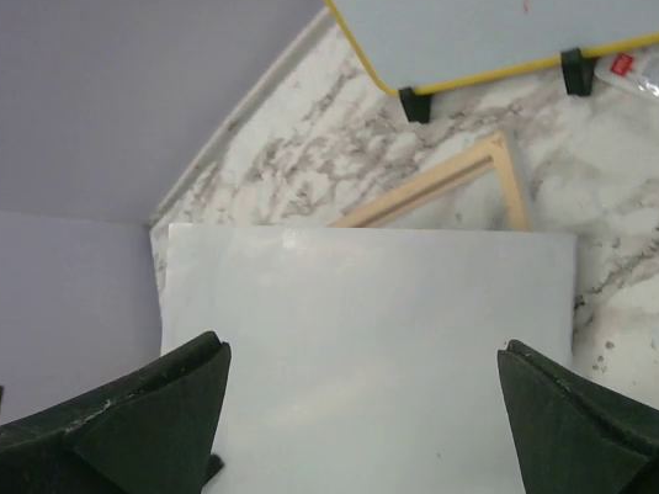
how far ahead along the gripper direction is the board @ (363, 441)
(Unit: mm) 57 mm
